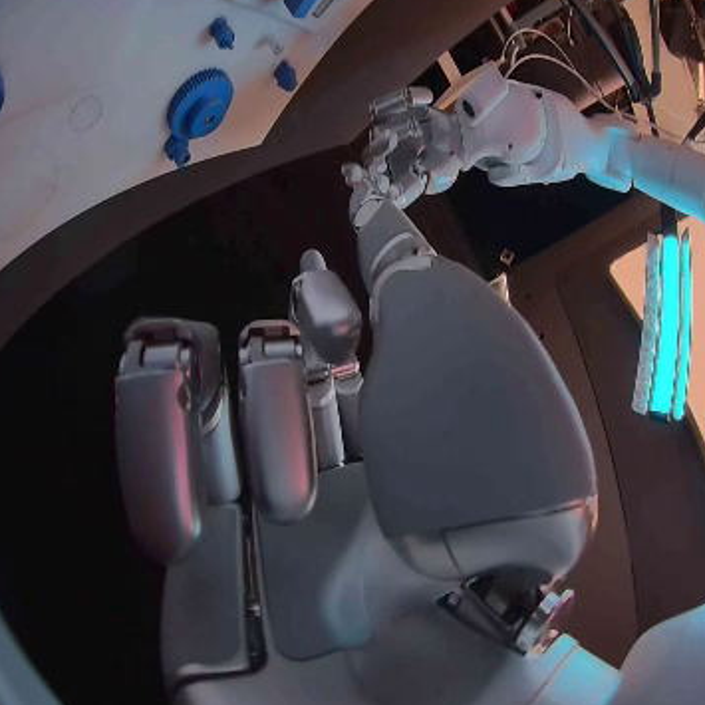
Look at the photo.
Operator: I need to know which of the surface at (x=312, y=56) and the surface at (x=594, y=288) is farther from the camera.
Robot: the surface at (x=594, y=288)
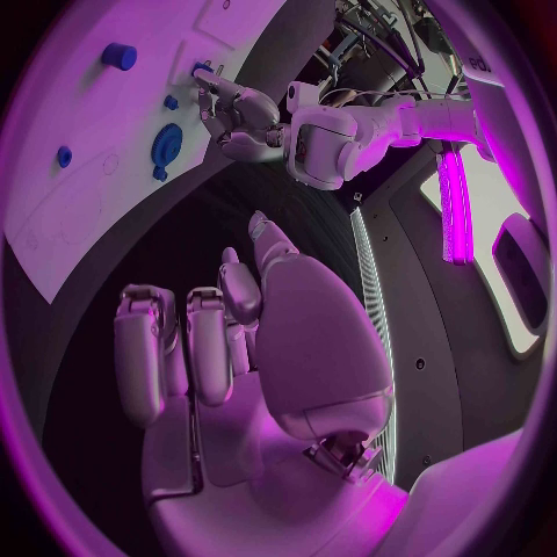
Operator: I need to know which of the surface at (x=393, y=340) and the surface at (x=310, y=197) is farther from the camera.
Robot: the surface at (x=310, y=197)
